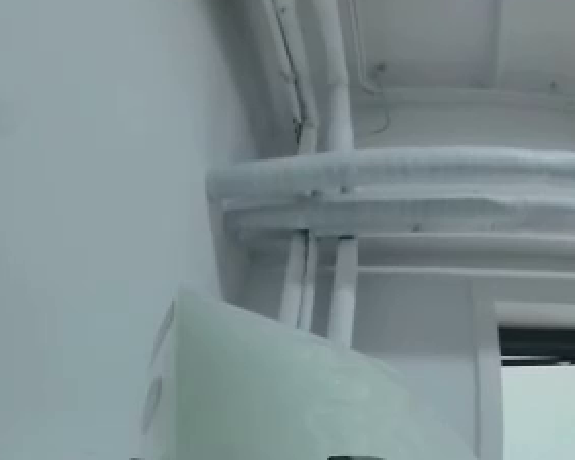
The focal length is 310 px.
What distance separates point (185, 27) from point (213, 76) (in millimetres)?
241

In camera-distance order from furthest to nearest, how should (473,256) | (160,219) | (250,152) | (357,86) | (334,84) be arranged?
(357,86), (250,152), (334,84), (473,256), (160,219)

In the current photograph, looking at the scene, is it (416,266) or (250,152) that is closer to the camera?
(416,266)

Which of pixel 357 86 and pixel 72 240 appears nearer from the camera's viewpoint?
pixel 72 240

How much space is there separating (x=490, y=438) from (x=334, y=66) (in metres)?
1.645

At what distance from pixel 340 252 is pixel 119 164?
0.841m

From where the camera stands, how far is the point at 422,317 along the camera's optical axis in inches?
47.46

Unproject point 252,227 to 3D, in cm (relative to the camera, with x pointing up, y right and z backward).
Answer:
(1.1, -14.2, -129.7)

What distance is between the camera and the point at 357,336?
1207 millimetres

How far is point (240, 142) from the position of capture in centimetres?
151.0

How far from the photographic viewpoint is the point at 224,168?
1179 mm

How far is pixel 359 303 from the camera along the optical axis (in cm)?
130.0

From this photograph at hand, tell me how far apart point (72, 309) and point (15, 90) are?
18.24 inches

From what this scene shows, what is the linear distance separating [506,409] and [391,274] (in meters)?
0.842

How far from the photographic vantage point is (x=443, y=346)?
111.3 cm

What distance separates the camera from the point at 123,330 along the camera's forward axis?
0.676m

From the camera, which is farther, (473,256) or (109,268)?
(473,256)

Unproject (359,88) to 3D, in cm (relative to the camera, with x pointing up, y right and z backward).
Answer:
(82.7, 42.3, -183.2)

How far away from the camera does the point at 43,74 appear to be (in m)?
0.521

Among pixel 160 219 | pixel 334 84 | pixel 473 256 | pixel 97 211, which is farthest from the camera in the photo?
pixel 334 84

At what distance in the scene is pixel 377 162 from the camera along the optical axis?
102.0cm

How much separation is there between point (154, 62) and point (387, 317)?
1247 mm

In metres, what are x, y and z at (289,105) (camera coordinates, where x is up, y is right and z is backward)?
(0.636, 0.020, -1.603)
